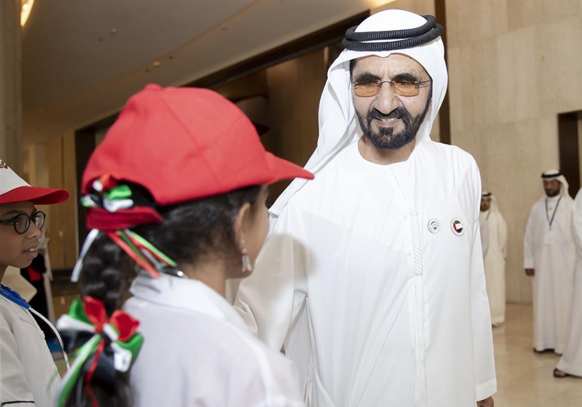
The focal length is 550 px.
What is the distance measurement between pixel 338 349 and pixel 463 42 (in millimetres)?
10142

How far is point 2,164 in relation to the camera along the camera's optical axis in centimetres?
208

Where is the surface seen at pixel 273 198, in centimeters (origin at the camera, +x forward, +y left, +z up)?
(1299, 42, 11)

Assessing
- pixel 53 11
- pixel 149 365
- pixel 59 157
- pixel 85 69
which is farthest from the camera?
pixel 59 157

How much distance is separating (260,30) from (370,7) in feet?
8.03

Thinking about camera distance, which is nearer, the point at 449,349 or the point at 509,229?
the point at 449,349

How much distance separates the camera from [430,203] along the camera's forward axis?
76.5 inches

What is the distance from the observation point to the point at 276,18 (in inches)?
407

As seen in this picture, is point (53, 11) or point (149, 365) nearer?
point (149, 365)

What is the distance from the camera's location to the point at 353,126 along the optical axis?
2127 millimetres

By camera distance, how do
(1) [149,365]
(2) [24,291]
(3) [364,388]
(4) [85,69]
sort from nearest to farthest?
(1) [149,365] < (3) [364,388] < (2) [24,291] < (4) [85,69]

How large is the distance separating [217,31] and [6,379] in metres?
10.5

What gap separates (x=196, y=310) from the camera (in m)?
0.98

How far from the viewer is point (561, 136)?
32.0ft

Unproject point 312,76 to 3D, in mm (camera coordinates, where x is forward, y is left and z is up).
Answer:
(12305, -480, 2815)

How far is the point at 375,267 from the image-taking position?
1.87 m

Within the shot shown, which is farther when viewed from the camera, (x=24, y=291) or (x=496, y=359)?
(x=496, y=359)

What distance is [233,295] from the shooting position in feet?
8.95

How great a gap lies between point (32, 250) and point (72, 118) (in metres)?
19.0

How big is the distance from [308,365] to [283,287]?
36 centimetres

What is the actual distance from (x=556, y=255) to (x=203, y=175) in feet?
24.3

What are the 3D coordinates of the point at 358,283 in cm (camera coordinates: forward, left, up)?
(188, -23, -27)

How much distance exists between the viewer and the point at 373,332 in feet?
6.04
